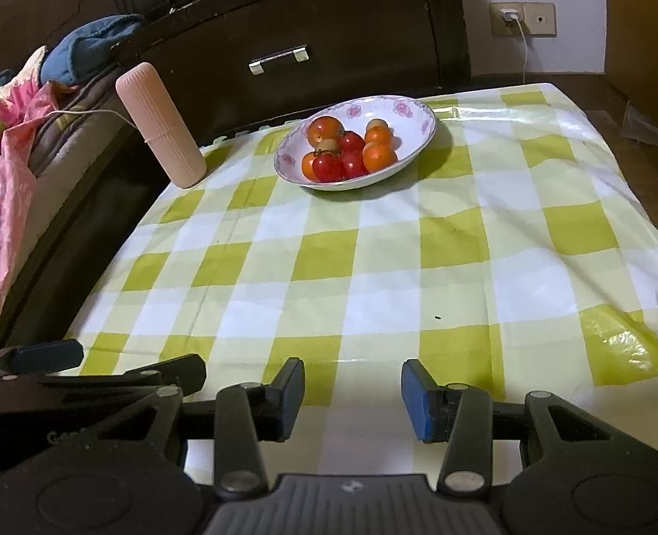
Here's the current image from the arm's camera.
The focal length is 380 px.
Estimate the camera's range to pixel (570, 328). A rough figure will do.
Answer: 21 cm
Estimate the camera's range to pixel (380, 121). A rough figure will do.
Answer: 42 cm
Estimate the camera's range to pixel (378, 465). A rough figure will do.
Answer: 21 cm
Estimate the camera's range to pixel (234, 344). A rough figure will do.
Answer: 31 cm
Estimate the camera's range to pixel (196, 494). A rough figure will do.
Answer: 5 cm
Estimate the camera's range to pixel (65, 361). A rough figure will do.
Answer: 20 cm
